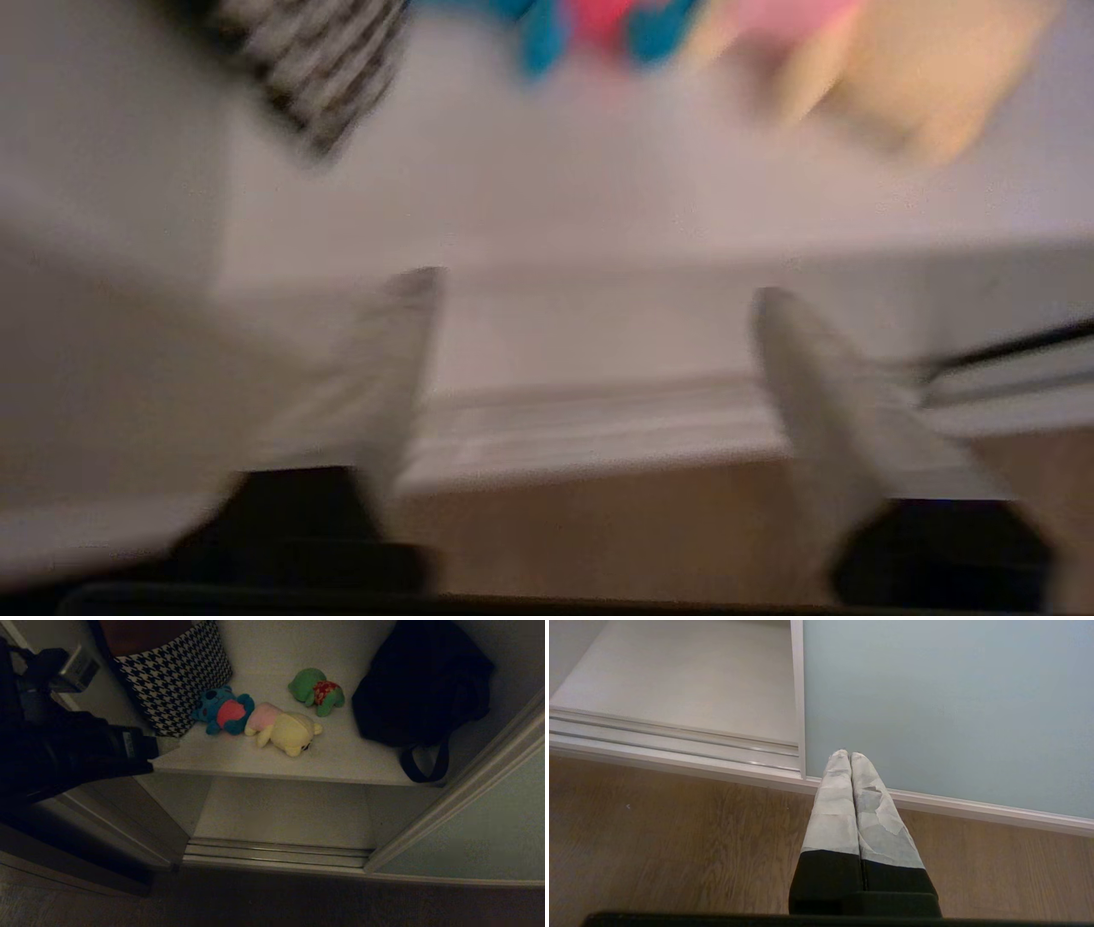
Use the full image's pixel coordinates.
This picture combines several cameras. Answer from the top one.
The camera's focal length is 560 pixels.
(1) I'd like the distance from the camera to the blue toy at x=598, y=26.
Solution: 0.315 m
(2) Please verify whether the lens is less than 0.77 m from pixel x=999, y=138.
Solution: yep
